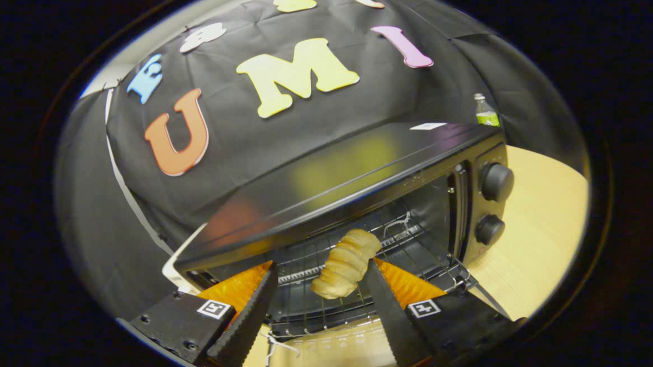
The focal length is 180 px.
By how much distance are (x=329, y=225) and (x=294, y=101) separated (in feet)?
1.70

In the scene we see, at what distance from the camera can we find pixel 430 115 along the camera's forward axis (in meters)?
0.53

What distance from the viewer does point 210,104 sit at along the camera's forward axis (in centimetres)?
47.4

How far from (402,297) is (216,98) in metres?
0.71

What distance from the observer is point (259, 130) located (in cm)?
50.7

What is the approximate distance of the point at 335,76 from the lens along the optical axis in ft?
1.61

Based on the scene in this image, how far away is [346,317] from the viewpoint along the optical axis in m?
0.16

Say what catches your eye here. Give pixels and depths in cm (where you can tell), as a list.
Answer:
- small bottle (486, 111)
- toaster oven (351, 185): 12.5 cm
- light wooden table (542, 235)
- wire rack (318, 302)

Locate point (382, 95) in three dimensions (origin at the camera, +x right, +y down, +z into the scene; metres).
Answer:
(0.177, -0.325, 0.503)

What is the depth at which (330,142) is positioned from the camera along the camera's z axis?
522 mm

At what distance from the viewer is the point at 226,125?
49.3 cm

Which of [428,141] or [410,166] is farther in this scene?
[428,141]

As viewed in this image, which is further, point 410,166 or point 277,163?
point 277,163

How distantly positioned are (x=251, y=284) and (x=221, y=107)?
609 millimetres

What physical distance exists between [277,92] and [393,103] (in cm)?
36.7

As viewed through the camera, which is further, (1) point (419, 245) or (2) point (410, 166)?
(1) point (419, 245)

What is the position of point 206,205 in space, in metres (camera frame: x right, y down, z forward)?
(-0.413, 0.079, 0.526)

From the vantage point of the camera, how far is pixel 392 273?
106 mm
